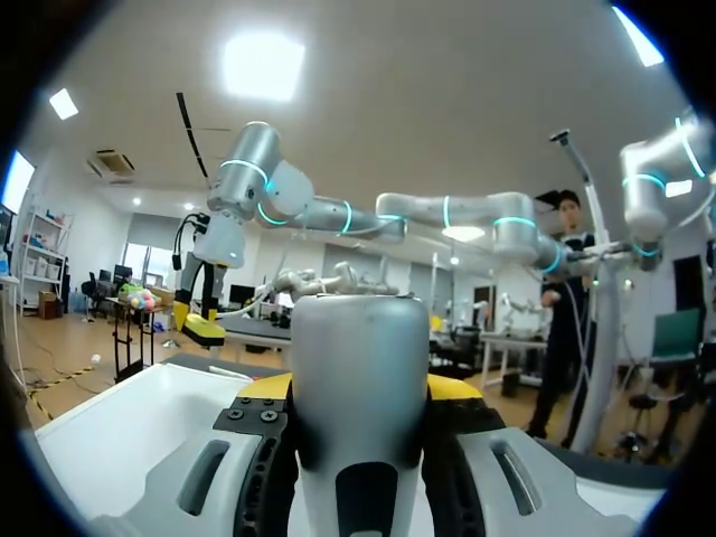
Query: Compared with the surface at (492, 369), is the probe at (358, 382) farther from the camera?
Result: No
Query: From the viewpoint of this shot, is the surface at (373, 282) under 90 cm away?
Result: No
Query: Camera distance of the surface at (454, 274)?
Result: 511.3 cm
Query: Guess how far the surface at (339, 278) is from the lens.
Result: 156.4 cm
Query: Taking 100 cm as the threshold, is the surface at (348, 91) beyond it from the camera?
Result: Yes
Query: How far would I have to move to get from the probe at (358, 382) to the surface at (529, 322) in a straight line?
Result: 411.8 cm
